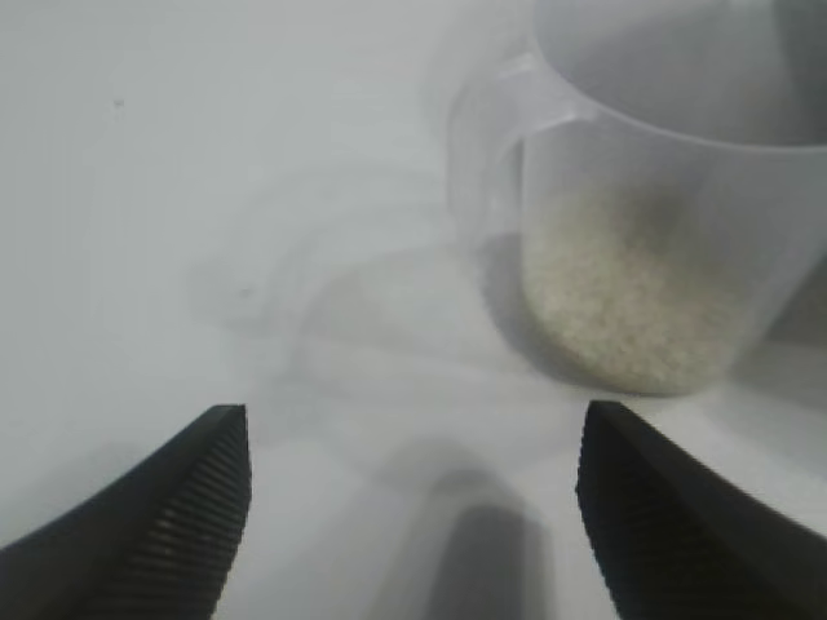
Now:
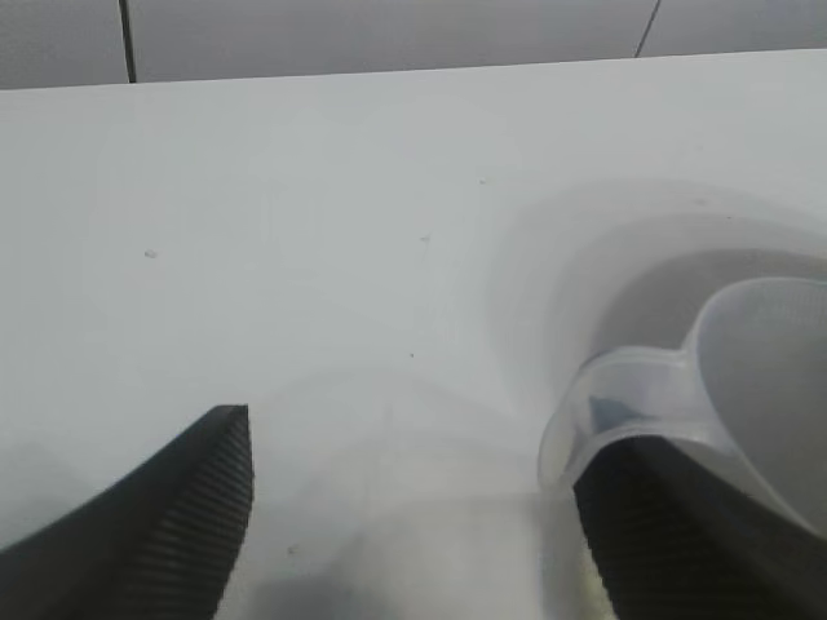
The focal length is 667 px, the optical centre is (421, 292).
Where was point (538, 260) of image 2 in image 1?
[475, 57]
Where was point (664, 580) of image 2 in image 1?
on the gripper
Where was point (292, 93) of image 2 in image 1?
out of view
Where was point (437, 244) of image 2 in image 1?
[377, 61]
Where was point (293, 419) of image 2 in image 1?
[246, 217]
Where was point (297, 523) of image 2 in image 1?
[251, 289]
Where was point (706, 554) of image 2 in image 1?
on the gripper
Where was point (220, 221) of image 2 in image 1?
[174, 75]
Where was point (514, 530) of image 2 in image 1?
[440, 271]
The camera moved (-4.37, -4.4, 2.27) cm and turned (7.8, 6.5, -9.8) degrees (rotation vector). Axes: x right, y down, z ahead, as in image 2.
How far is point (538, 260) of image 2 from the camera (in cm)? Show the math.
In image 1: (475, 57)
Lens distortion: small
Without the rotation = (475, 57) rotated by (-7.8, -6.5, 9.8) degrees = (429, 161)
Parallax in x = 429 - 538 = -109 px
Pixels from centre = 429 - 421 = 8 px
Depth = (focal length * move right - pixels from centre * move ahead) / parallax = (667 * (-4.37) - 8 * 2.27) / (-109) = (-2914.79 - 18.16) / (-109) = -2932.95 / (-109) = 26.9 cm
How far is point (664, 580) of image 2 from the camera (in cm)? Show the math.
In image 1: it moves with the camera, so can't triangulate
Estimated depth: about 8.8 cm
